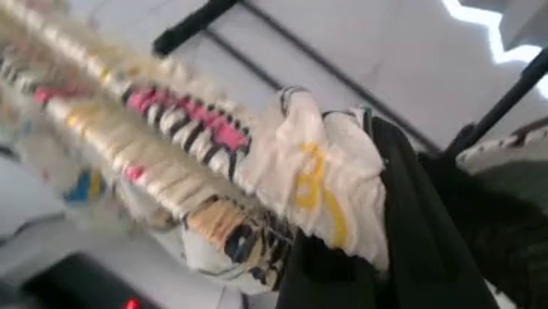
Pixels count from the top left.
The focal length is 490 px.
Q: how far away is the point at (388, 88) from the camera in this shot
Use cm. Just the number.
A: 125.8
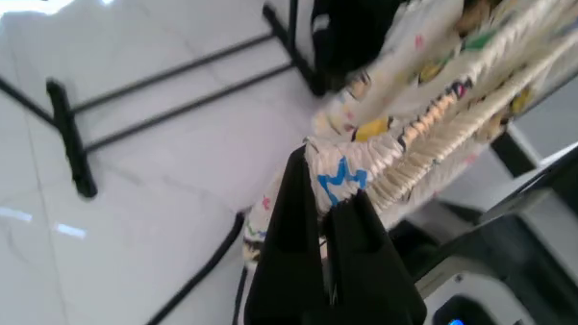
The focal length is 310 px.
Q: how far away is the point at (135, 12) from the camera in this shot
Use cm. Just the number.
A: 106.9
